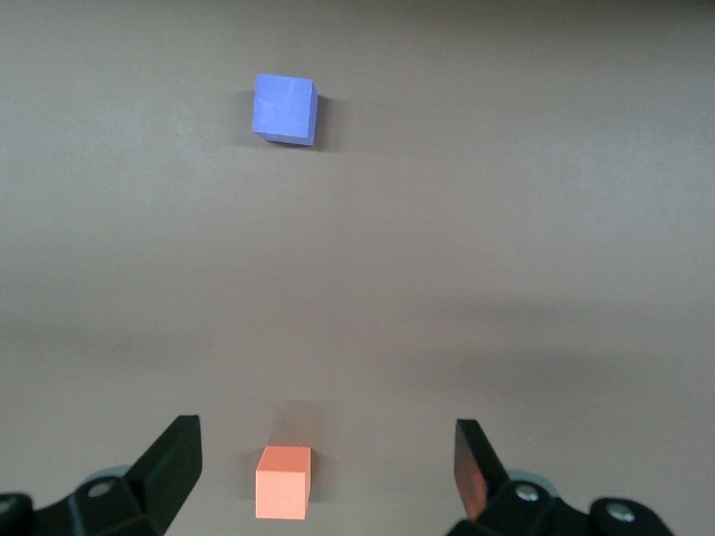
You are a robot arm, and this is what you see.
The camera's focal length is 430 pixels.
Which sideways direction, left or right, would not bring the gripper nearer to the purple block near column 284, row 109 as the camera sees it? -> right
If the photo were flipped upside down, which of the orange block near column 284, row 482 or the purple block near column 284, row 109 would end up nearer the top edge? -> the orange block
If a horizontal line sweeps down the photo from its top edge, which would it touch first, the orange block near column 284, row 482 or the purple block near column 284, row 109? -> the purple block
